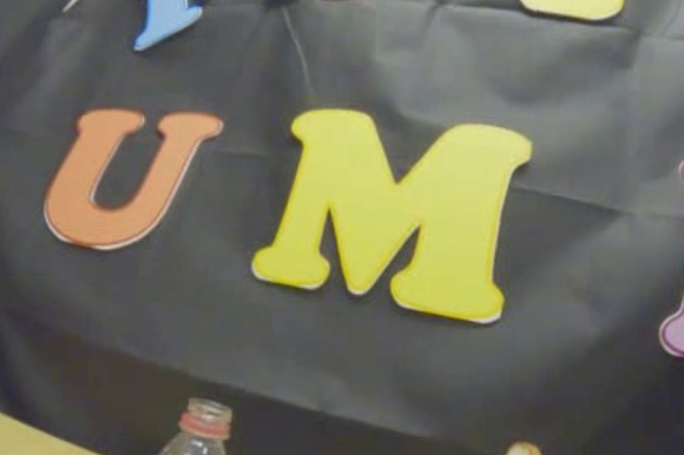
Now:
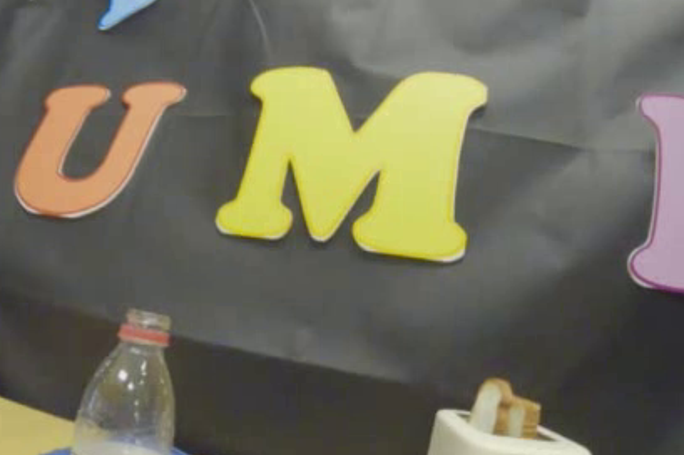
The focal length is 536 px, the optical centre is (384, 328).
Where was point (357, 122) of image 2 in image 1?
[398, 173]
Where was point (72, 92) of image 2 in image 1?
[105, 116]
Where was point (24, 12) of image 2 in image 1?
[56, 25]
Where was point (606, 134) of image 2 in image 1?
[646, 197]
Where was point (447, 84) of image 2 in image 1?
[491, 138]
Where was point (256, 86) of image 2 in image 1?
[297, 126]
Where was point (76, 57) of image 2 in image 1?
[110, 78]
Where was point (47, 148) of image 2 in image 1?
[79, 173]
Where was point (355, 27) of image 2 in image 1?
[399, 69]
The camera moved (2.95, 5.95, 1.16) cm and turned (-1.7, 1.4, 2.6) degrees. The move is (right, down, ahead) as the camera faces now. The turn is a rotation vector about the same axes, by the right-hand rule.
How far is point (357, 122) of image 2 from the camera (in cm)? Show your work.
In image 1: (398, 173)
Lens distortion: too large to triangulate
Estimated depth ≈ 72.1 cm
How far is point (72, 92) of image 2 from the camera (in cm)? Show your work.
In image 1: (105, 116)
Lens distortion: too large to triangulate
Estimated depth ≈ 84.4 cm
